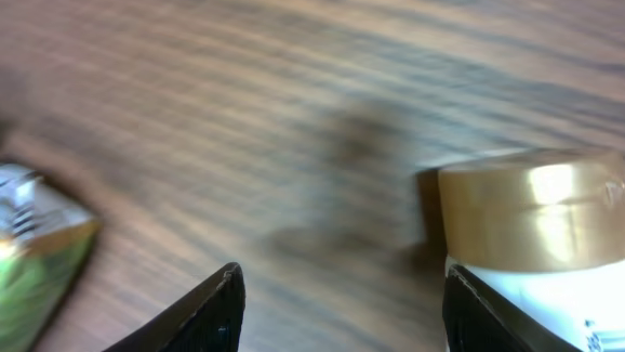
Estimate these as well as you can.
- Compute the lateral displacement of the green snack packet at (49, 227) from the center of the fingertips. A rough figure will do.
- 10 centimetres left.
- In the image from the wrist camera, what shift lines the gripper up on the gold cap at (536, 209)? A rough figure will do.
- 5 centimetres right / 2 centimetres up.
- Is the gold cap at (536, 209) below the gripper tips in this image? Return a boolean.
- False.
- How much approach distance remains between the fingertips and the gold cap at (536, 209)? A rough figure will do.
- About 1 centimetre.
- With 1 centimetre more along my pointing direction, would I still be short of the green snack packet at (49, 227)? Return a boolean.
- True
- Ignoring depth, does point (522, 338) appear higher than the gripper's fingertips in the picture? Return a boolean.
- False.
